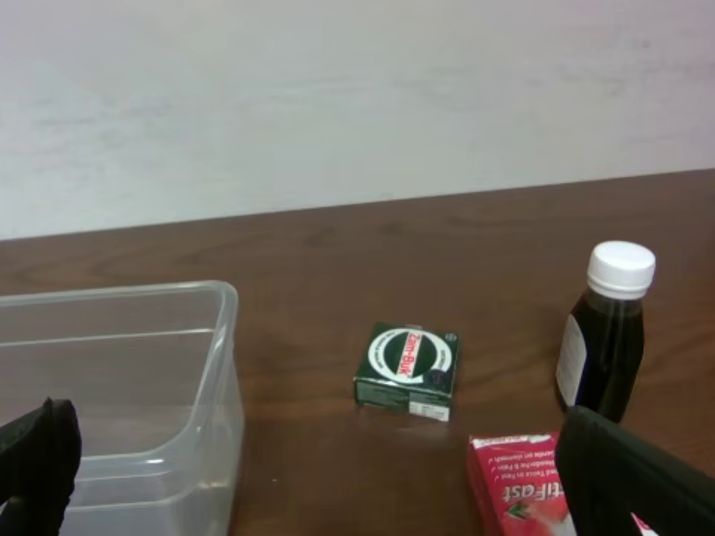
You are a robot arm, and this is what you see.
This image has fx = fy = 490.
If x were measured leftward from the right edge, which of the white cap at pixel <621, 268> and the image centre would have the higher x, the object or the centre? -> The centre.
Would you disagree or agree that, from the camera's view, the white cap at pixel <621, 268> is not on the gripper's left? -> Agree.
